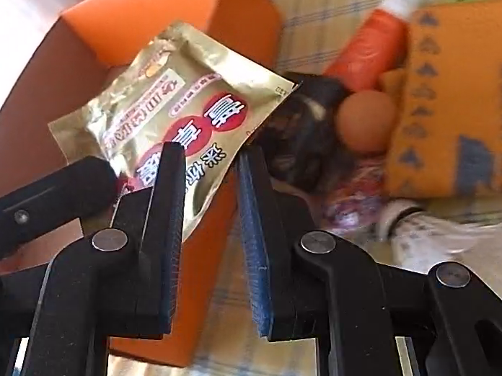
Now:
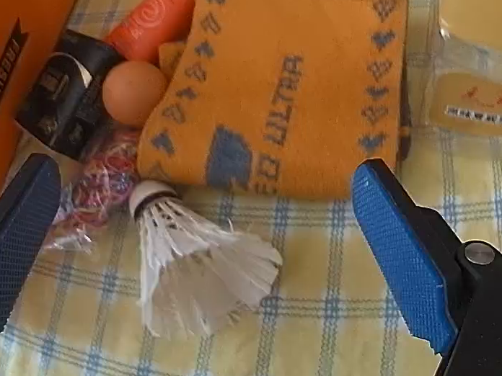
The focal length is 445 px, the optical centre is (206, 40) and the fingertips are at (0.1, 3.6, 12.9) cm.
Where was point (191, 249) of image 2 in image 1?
[467, 244]
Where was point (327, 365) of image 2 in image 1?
out of view
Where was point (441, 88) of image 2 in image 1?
out of view
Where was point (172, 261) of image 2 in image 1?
[450, 261]
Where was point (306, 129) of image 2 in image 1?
out of view
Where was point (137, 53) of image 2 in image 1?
[360, 84]
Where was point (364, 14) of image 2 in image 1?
out of view
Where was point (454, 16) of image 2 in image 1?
out of view
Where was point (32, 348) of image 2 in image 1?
out of view
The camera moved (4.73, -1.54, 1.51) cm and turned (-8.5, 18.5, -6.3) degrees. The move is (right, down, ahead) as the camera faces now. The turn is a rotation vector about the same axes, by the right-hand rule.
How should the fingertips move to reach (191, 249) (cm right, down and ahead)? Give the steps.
Match in image 1: (467, 244)
Lens distortion: too large to triangulate
Depth by eye ≈ 15.5 cm
Right of the camera ≈ -0.6 cm
Down from the camera ≈ 7.9 cm
From the fingertips = (right, down, depth) - fingertips = (-0.6, 7.9, 15.5) - (0.1, 3.6, 12.9) = (-0.7, 4.3, 2.6) cm
If I closed now, would that point be between the fingertips? no
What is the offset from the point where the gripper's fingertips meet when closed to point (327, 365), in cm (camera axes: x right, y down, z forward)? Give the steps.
Match in image 1: out of view, so can't triangulate
Depth by eye ≈ 15.4 cm
Right of the camera ≈ 5.4 cm
Down from the camera ≈ 14.6 cm
From the fingertips = (right, down, depth) - fingertips = (5.4, 14.6, 15.4) - (0.1, 3.6, 12.9) = (5.3, 11.0, 2.5) cm
If I closed now, would that point be between the fingertips? no
